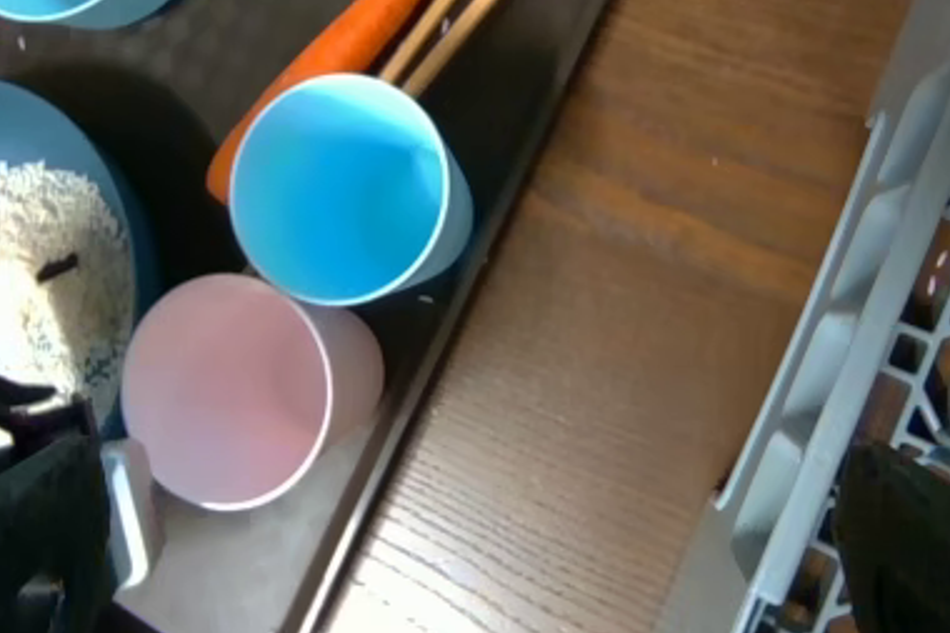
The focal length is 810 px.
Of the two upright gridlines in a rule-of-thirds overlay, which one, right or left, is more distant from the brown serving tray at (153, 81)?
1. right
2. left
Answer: 1.
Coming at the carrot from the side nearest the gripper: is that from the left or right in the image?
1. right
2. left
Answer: 1.
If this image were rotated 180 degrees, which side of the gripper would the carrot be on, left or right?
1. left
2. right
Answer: 2.
